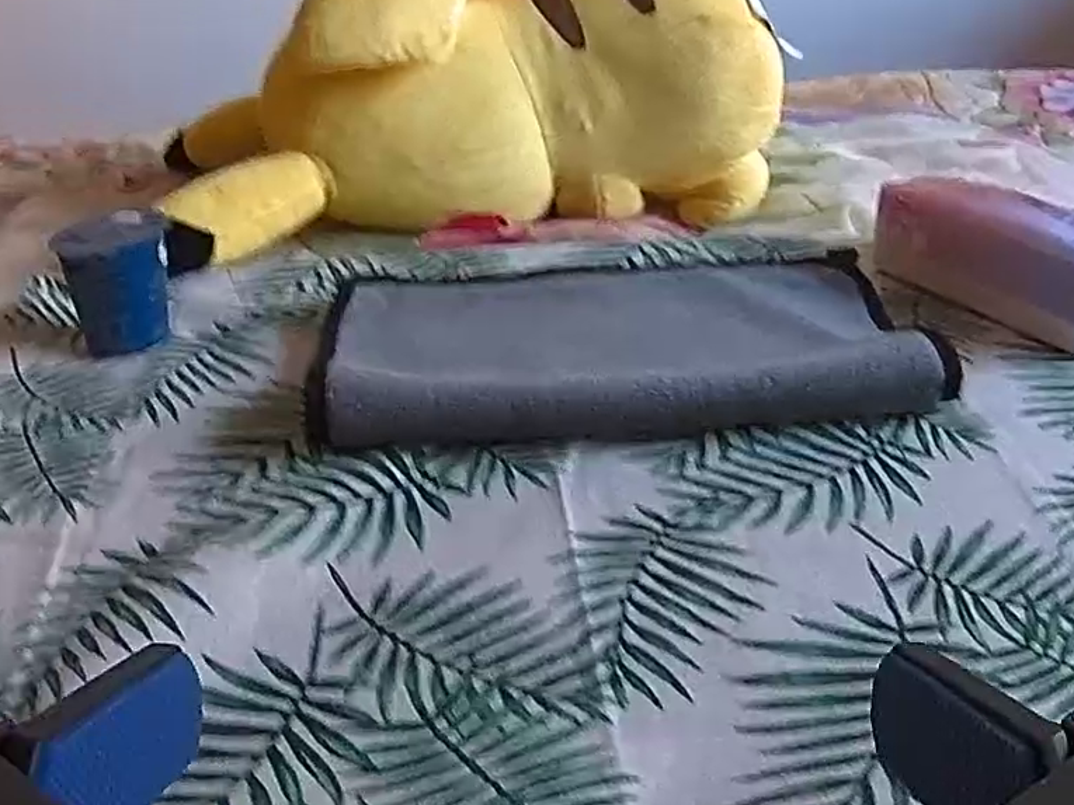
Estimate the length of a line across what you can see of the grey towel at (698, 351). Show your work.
Real span ≈ 28.5 cm
Endpoints: (311, 371), (936, 340)
Apparent span = √((936 − 311)² + (371 − 340)²) = 626 px
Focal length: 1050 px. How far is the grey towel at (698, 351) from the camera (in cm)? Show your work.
Depth = focal length × real span / apparent span = 1050 × 28.5 / 626 = 47.8 cm
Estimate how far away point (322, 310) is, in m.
0.584
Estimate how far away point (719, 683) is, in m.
0.325
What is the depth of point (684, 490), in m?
0.421
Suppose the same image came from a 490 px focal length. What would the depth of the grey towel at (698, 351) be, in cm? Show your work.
Depth = focal length × real span / apparent span = 490 × 28.5 / 626 = 22.3 cm
